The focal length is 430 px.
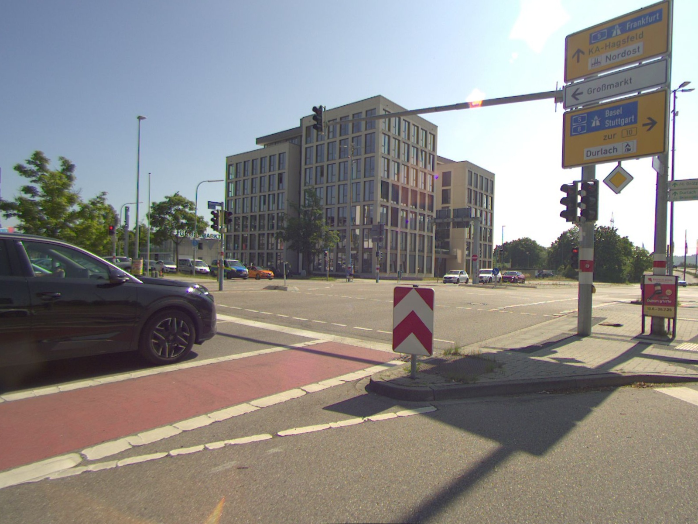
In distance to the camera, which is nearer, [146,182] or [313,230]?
[146,182]

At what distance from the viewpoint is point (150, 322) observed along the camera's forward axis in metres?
5.87

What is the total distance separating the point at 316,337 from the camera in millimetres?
7947

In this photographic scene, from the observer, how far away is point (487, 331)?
890cm

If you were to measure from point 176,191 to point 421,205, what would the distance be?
4256 centimetres

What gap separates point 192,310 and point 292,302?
727 cm

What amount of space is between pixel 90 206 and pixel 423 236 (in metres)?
56.1

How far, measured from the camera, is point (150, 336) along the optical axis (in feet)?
19.3

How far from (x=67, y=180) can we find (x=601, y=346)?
28.9 m

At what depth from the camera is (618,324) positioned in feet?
32.1

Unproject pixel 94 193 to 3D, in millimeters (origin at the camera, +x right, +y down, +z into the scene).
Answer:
(-14648, -3807, 25767)

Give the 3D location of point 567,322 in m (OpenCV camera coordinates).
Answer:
(5.32, 1.42, 10.13)

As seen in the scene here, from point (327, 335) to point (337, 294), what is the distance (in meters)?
8.85

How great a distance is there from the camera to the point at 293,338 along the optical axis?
25.7ft

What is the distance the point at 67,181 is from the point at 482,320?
76.8 feet

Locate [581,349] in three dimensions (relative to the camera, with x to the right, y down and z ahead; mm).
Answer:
(3892, 1397, 6936)

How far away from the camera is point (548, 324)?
9917 mm

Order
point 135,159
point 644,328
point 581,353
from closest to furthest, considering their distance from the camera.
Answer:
1. point 581,353
2. point 644,328
3. point 135,159

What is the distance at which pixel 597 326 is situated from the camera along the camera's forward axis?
31.0 ft

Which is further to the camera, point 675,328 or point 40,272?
point 675,328

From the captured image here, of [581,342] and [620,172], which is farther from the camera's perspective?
[620,172]

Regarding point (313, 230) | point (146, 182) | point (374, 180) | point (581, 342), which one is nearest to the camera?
point (581, 342)

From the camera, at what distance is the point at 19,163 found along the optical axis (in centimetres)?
2354
